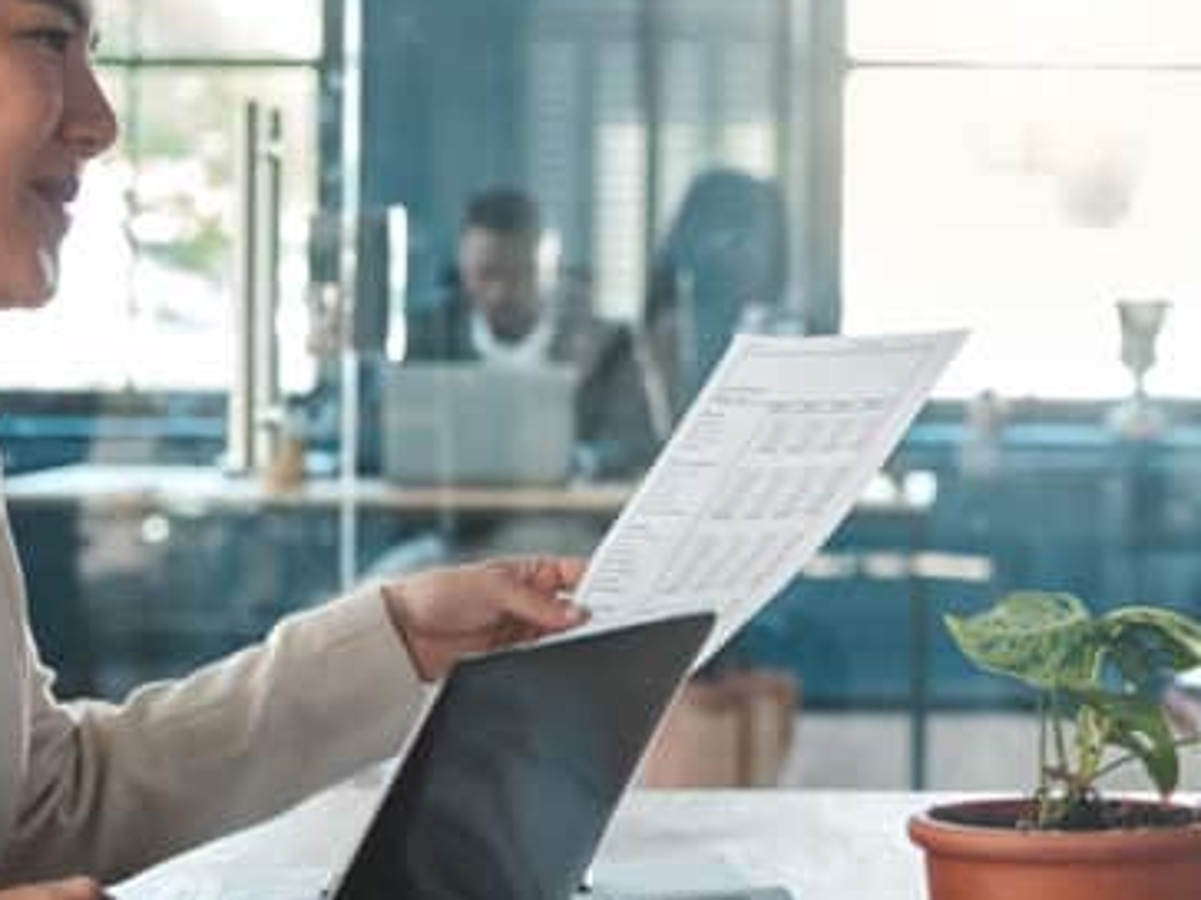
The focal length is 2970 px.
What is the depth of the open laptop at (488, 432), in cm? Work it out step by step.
Endpoints: (379, 423), (574, 427)
Real span: about 32.9 cm
Span in the image = sqrt((574 - 379)^2 + (427 - 423)^2) = 195 px
Depth = focal length * real span / span in the image = 2970 * 32.9 / 195 = 501.1 cm
